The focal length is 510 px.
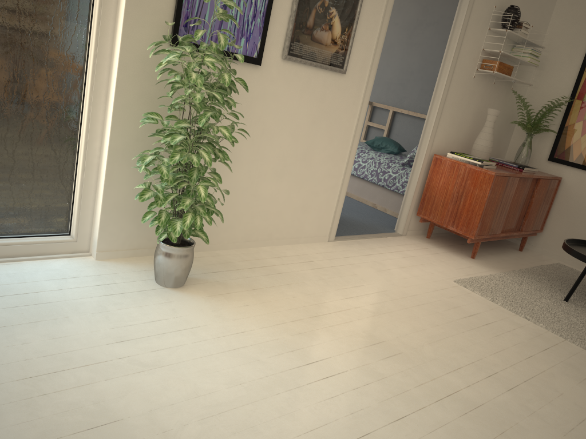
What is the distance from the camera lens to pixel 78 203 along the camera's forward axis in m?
2.51

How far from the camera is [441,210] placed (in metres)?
4.08

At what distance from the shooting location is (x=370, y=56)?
131 inches

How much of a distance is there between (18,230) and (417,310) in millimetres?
2094

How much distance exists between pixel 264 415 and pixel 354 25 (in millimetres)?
2378

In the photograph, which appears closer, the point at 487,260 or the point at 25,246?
the point at 25,246

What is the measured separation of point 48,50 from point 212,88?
28.5 inches

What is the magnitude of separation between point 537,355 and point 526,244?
2.48m

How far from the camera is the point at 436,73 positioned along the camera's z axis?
5.55 meters

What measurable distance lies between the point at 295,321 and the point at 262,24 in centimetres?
156

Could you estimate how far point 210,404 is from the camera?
170 centimetres

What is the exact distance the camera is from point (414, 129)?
5.77 metres

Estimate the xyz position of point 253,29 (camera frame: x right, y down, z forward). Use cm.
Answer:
(-21, -99, 268)

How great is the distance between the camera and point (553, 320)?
310 cm

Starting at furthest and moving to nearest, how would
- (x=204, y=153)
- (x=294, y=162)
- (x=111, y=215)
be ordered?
(x=294, y=162)
(x=111, y=215)
(x=204, y=153)

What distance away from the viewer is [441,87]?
3972 mm

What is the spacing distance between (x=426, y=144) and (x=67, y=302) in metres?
2.96

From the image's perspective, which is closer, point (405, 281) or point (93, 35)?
point (93, 35)

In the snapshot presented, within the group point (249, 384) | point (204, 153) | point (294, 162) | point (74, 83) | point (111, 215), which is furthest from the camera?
point (294, 162)

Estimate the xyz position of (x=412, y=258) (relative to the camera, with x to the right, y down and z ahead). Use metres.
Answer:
(0.88, 0.32, 3.74)

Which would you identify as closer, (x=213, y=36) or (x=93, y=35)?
(x=93, y=35)

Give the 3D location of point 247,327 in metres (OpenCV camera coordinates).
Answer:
(-0.20, 0.50, 2.25)

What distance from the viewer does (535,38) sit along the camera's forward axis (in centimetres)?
459
